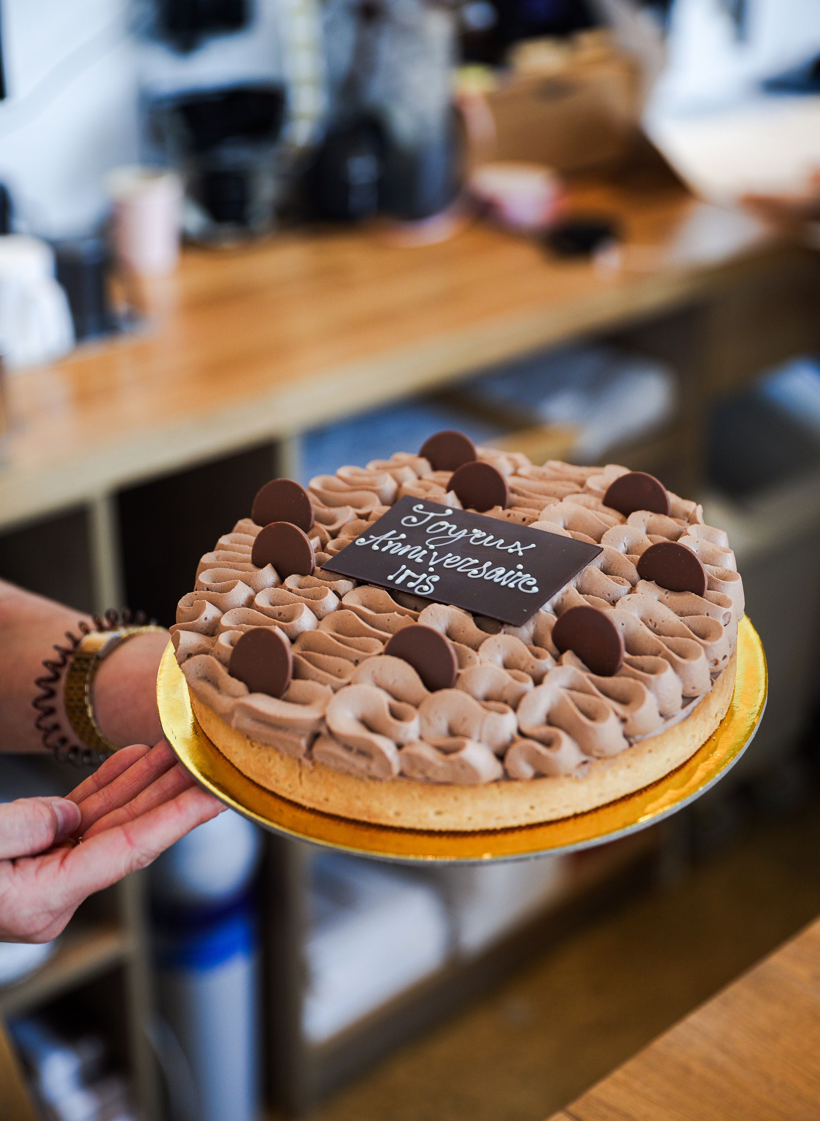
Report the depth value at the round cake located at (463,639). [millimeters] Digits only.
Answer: 762
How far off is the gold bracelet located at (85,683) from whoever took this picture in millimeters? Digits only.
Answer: 903
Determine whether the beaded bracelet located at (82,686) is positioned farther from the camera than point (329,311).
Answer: No.
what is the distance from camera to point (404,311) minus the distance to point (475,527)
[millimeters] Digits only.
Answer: 504
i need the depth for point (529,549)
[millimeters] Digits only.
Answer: 788
